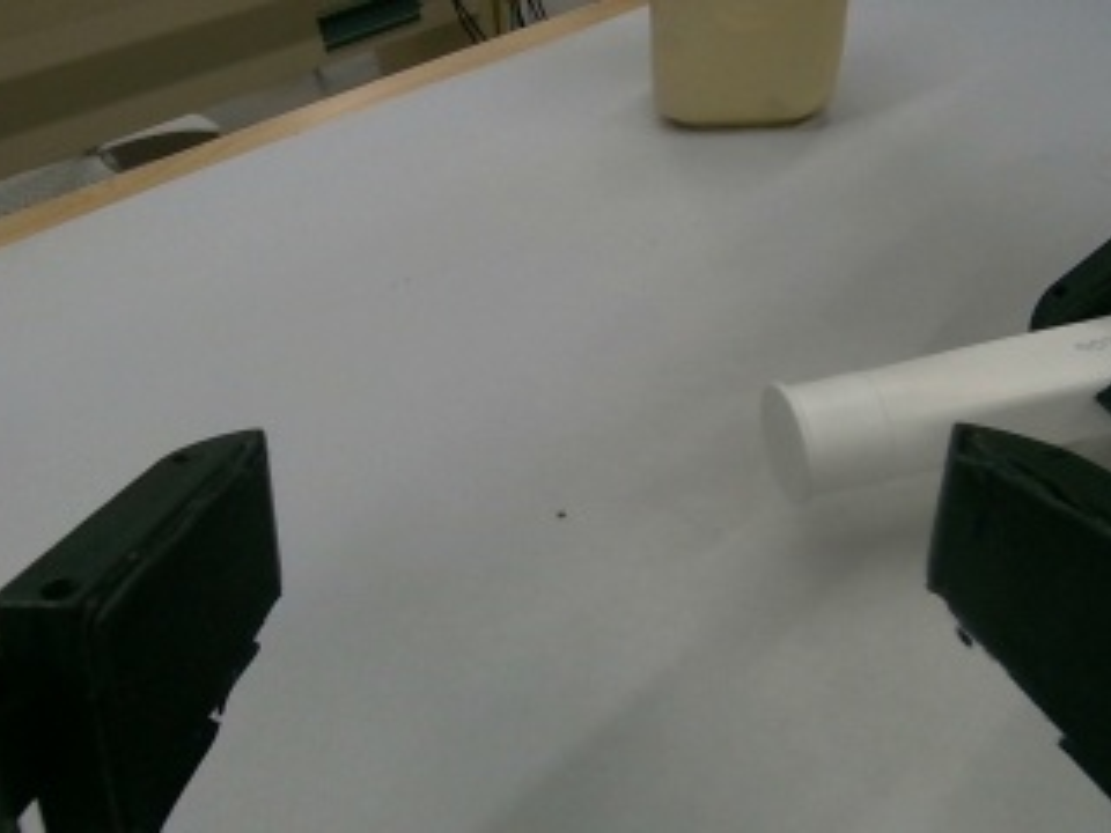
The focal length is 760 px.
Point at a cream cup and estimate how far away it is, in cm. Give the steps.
Position in the image: (748, 57)
Edge pixels: (654, 64), (838, 64)
Size in the image = 838 - 654 = 184 px
True size ≈ 7.9 cm
Distance = focal length * true size / size in the image = 760 * 7.9 / 184 = 32.6 cm
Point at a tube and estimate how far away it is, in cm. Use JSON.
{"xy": [970, 397], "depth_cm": 15.6}
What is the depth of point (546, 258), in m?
0.292
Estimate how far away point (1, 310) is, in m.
0.315
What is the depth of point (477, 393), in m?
0.239
